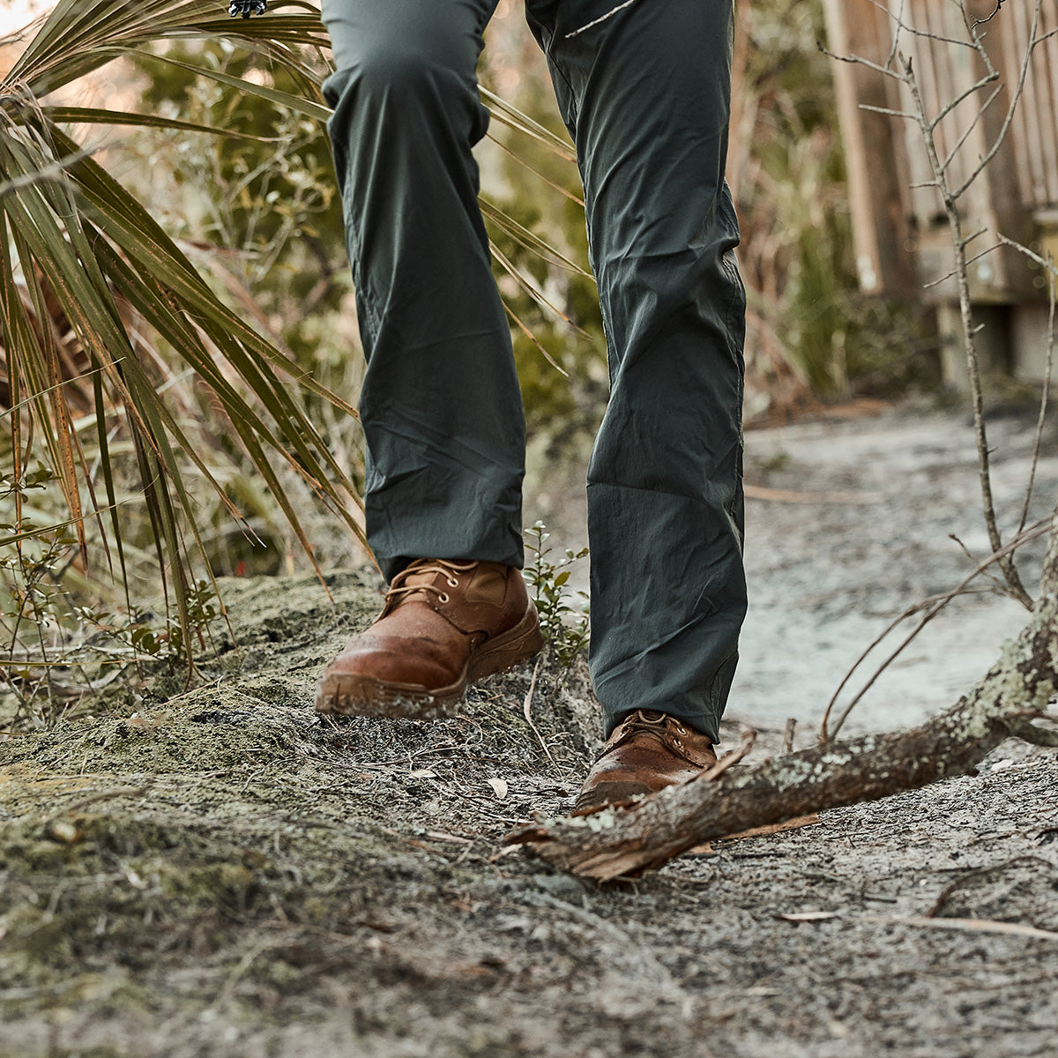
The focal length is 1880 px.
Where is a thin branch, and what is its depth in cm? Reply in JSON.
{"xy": [910, 637], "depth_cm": 149.6}
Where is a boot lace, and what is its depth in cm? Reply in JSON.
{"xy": [425, 584], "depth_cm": 162.2}
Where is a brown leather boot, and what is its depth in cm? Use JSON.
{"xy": [433, 641], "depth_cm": 159.1}
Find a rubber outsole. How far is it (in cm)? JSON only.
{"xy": [422, 697], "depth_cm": 157.0}
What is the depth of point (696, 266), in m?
1.633
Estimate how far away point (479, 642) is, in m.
1.660
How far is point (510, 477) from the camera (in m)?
1.626
